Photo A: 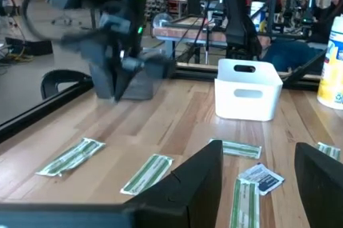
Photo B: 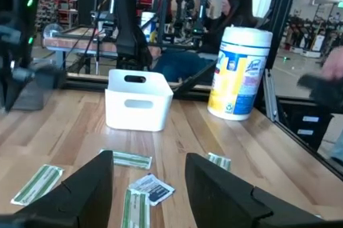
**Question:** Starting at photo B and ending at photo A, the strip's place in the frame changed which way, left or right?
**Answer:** right

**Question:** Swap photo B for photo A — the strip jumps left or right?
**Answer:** right

